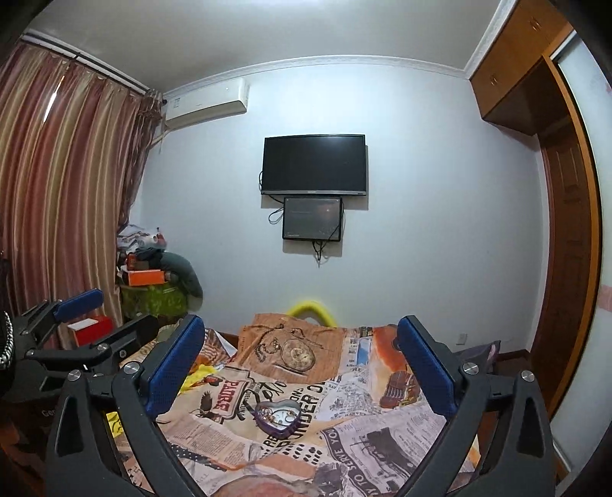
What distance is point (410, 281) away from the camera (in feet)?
4.994

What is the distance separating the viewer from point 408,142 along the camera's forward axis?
1464 millimetres

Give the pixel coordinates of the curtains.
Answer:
(69, 184)

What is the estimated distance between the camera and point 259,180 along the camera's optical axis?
1710 mm

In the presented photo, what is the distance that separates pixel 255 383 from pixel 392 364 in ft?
1.567

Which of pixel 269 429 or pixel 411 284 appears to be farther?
pixel 411 284

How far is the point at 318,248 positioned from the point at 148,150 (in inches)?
78.95

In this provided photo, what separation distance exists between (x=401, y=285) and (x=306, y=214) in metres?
0.820

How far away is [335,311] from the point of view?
1647 mm

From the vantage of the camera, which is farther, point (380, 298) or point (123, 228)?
point (123, 228)

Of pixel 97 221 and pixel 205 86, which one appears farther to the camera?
pixel 205 86

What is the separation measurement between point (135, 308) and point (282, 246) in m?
1.254

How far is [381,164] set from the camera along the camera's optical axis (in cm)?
152.1

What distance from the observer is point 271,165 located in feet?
5.293

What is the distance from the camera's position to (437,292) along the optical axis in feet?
4.858

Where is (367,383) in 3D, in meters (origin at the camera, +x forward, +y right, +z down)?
(0.580, 0.197, 0.372)

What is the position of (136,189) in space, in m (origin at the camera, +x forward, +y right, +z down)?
(1.899, -1.610, -0.631)

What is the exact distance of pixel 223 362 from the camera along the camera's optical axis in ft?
2.869
